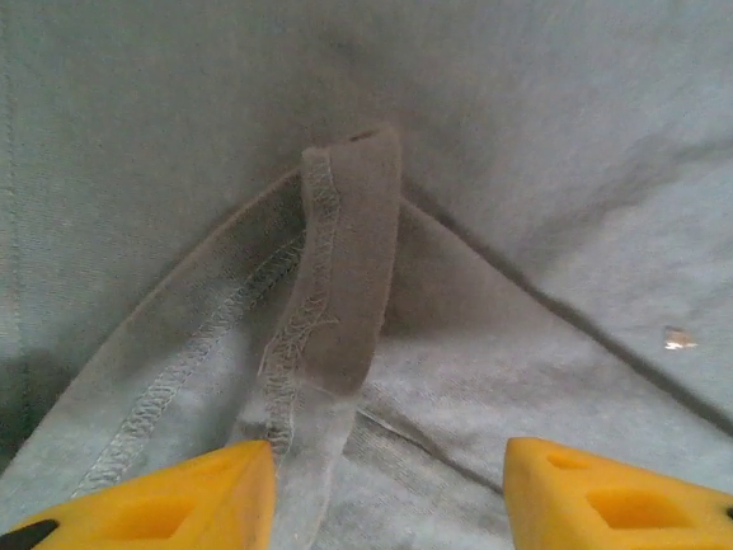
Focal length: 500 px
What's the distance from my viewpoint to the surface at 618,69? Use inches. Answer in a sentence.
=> The distance from the camera to the surface at 618,69 is 5 in.
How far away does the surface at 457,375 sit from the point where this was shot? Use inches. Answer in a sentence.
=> The camera sees the surface at 457,375 at a depth of 5 in.
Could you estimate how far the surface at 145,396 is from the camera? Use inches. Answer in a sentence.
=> The distance between the camera and the surface at 145,396 comes out to 5 in.
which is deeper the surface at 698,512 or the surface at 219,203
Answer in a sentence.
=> Of the two, the surface at 698,512 and the surface at 219,203, the farther is the surface at 219,203.
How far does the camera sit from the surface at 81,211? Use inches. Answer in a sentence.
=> The camera sees the surface at 81,211 at a depth of 5 in.
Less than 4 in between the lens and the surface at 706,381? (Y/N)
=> N.
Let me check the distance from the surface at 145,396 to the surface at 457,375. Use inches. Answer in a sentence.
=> From the surface at 145,396 to the surface at 457,375 it is 3 in.
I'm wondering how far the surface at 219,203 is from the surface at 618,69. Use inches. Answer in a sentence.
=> The estimated distance from the surface at 219,203 to the surface at 618,69 is 5 in.
